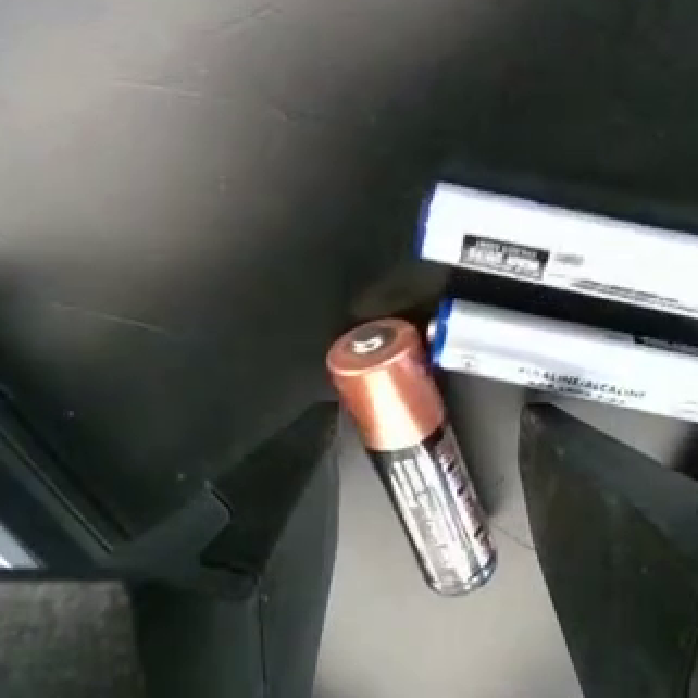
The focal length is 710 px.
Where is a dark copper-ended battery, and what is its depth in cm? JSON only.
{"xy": [379, 368], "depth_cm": 10.1}
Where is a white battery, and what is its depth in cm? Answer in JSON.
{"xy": [672, 272], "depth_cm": 9.5}
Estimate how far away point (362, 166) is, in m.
0.103
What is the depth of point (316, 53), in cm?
9.6
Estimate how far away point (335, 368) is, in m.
0.106
